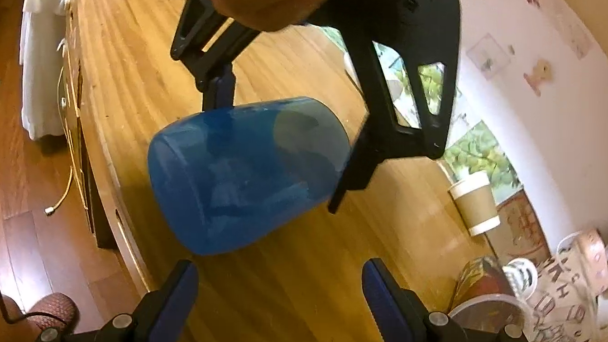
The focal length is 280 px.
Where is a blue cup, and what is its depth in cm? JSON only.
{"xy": [230, 175], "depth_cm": 11.0}
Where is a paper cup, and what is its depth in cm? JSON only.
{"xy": [471, 193], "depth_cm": 33.3}
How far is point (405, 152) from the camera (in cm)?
11.5
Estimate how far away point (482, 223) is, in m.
0.322
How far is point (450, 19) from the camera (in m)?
0.075
